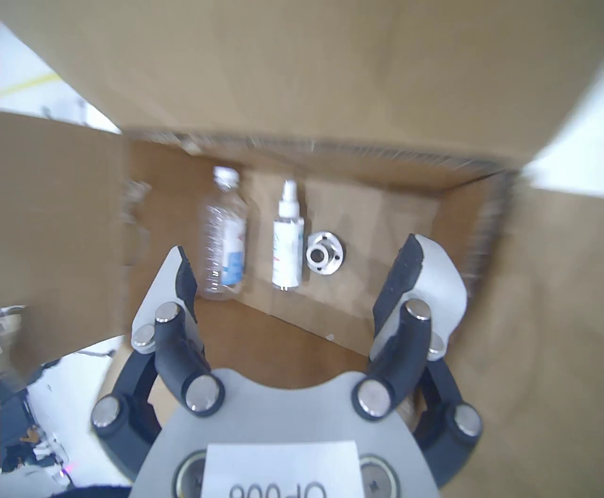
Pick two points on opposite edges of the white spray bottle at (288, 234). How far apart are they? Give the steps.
True span ≈ 3.7 cm
Edges: (274, 234), (303, 235)
Span in pixels = √((303 - 274)² + (235 - 234)²) = 29 px
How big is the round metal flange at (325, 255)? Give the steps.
True span ≈ 5.5 cm
Edges: (325, 231), (325, 274)
Span in pixels = 274 - 231 = 43 px
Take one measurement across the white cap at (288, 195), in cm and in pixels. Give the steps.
True span ≈ 4.7 cm
Edges: (288, 179), (288, 218)
Span in pixels = 218 - 179 = 39 px
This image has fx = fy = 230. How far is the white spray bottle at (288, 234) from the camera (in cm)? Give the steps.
Depth = focal length × true span / span in pixels = 230 × 3.7 / 29 = 29.3 cm
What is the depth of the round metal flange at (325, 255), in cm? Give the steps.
Depth = focal length × true span / span in pixels = 230 × 5.5 / 43 = 29.4 cm
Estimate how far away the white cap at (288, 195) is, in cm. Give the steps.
Depth = focal length × true span / span in pixels = 230 × 4.7 / 39 = 27.7 cm
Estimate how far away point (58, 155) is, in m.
0.170
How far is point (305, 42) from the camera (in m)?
0.073
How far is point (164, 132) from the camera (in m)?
0.185
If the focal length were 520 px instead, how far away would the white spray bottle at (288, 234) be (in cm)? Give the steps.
Depth = focal length × true span / span in pixels = 520 × 3.7 / 29 = 66.3 cm
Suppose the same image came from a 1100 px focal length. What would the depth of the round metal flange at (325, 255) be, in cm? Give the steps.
Depth = focal length × true span / span in pixels = 1100 × 5.5 / 43 = 140.7 cm
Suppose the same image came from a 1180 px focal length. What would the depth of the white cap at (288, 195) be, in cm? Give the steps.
Depth = focal length × true span / span in pixels = 1180 × 4.7 / 39 = 142.2 cm
